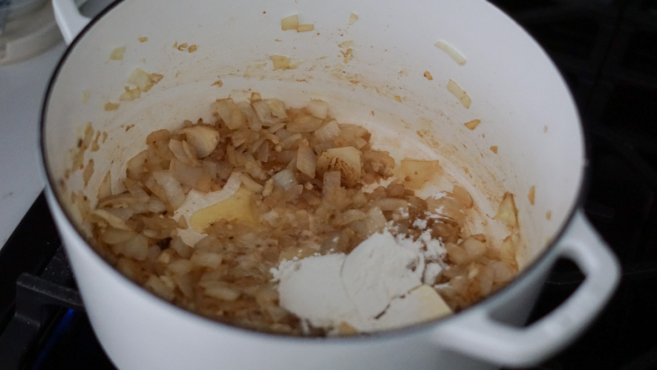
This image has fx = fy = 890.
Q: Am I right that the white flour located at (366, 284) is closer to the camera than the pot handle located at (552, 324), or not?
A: No
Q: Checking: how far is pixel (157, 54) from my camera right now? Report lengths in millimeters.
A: 474 mm
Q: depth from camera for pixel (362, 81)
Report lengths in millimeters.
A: 522 mm
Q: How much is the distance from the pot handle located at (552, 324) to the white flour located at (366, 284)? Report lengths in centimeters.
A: 13.0 cm
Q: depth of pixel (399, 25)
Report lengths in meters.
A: 0.476 m
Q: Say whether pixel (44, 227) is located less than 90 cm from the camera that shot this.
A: Yes
